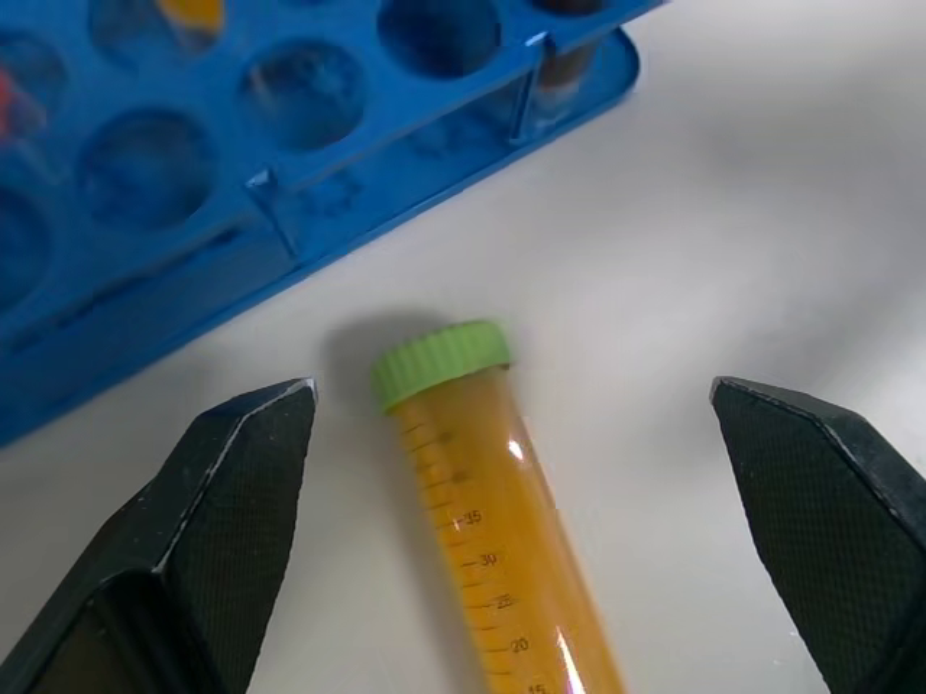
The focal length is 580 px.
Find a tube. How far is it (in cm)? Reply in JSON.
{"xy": [499, 537], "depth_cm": 12.8}
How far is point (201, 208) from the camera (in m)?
0.121
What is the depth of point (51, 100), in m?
0.124
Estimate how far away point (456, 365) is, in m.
0.131
